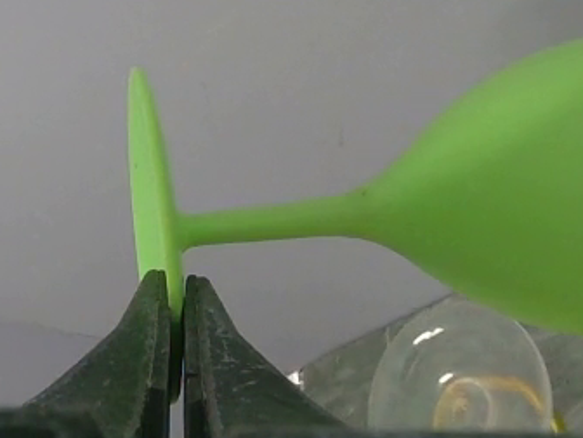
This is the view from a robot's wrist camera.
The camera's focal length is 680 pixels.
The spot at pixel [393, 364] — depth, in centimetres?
approx. 25.0 cm
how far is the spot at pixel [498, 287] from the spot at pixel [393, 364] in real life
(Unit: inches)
approx. 3.7 in
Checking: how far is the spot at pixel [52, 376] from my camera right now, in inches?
approx. 22.0 in
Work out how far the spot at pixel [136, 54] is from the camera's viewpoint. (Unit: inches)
approx. 13.6 in
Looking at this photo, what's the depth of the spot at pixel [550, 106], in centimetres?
approx. 15.8 cm
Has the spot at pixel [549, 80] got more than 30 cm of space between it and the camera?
no
